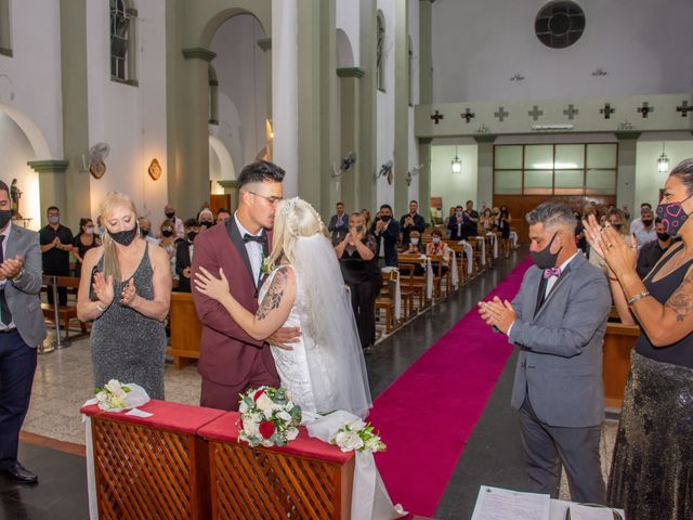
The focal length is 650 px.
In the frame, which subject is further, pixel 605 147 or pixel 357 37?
pixel 605 147

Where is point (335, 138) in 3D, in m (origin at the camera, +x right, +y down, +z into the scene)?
(-0.25, -2.72, 14.60)

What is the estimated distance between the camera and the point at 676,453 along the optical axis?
2.63 meters

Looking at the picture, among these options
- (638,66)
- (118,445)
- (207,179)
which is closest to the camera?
(118,445)

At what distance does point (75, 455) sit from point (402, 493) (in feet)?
7.74

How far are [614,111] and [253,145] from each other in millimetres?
12014

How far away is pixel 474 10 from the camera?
2466cm

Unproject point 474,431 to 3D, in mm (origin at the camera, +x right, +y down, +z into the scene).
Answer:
(1086, 1452, 5535)

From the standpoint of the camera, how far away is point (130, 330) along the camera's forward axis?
3875mm

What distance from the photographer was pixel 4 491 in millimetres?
4172

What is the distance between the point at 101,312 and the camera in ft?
12.5

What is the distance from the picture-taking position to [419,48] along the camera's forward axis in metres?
24.5

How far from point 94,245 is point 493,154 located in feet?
57.6

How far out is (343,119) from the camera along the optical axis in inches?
679

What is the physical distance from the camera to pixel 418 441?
5.28 metres

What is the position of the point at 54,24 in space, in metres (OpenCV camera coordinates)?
(-5.55, -4.48, 12.45)

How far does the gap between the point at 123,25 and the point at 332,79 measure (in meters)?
4.97

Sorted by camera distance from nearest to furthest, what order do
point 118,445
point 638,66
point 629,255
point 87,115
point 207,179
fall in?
point 629,255
point 118,445
point 87,115
point 207,179
point 638,66

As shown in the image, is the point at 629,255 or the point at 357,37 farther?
the point at 357,37

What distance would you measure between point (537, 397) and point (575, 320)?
453mm

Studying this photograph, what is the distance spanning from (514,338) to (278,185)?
1.42 m

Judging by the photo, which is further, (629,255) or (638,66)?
(638,66)

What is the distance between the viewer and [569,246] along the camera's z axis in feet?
10.7
